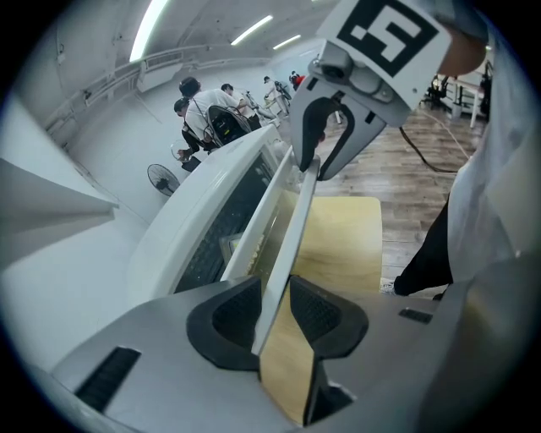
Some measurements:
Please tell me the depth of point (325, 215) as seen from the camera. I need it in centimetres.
around 36.8 centimetres
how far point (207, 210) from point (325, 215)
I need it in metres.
around 0.328 metres
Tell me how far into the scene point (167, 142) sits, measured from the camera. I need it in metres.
around 2.028 metres
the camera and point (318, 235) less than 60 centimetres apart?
yes
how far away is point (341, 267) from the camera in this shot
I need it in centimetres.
around 26.6 centimetres
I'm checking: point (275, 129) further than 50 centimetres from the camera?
no
